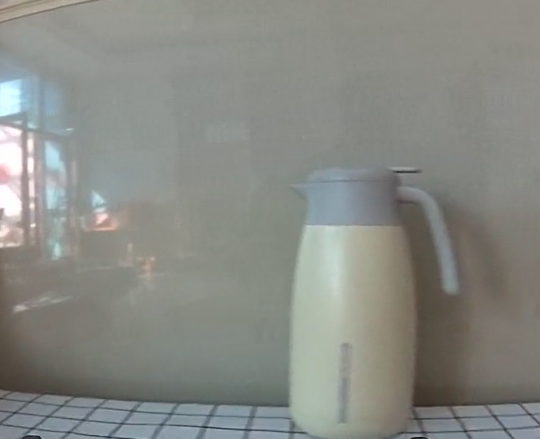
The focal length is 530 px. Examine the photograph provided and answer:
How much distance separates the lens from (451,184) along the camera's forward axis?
0.631m

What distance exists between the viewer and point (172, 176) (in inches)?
26.05

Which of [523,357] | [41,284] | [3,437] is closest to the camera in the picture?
[3,437]

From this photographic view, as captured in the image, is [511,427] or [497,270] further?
[497,270]

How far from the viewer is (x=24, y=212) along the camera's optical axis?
2.227ft

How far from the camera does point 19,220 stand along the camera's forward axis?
0.679m

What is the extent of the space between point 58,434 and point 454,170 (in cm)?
55.2

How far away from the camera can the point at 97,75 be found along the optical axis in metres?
0.673

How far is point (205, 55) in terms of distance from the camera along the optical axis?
2.170 ft

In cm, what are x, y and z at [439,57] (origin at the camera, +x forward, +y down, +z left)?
(63.5, -21.2, -21.6)

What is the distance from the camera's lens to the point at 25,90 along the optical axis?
683 mm

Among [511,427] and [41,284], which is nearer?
[511,427]

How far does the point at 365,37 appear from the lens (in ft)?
2.112

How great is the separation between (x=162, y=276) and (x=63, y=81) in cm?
30.4

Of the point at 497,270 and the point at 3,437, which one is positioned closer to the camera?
the point at 3,437

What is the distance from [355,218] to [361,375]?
150 mm

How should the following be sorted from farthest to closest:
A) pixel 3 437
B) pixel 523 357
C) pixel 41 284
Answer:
pixel 41 284
pixel 523 357
pixel 3 437

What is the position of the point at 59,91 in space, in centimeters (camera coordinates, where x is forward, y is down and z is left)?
(67.8, -18.4, 28.2)

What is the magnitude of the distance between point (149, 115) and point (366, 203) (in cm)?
31.5

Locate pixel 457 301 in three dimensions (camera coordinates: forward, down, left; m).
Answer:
(0.625, 0.095, -0.232)

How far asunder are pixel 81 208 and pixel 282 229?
26.4cm

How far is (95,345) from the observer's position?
665mm

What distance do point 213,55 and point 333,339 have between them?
0.387 meters
